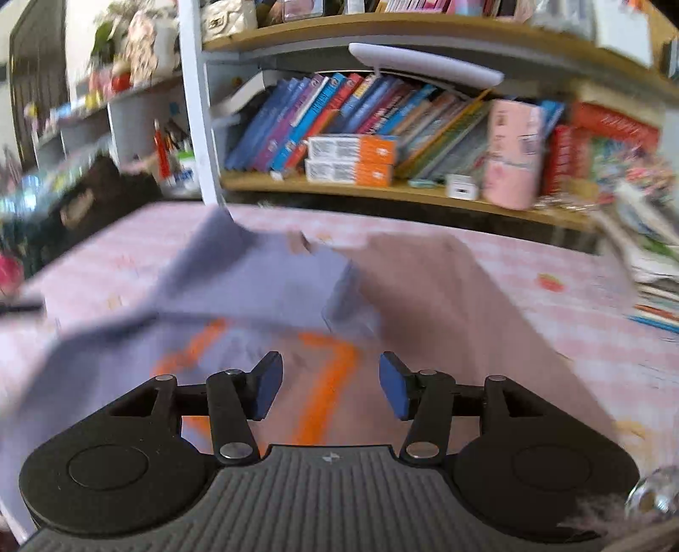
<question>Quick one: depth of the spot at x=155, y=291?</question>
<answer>about 31.5cm</answer>
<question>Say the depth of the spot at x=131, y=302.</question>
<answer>about 33.4cm</answer>
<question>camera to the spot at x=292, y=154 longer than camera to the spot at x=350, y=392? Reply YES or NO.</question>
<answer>YES</answer>
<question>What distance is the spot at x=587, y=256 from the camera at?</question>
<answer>about 37.2cm</answer>
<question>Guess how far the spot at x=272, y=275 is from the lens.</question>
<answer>about 34.3cm</answer>
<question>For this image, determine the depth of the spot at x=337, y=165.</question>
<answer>about 51.3cm</answer>
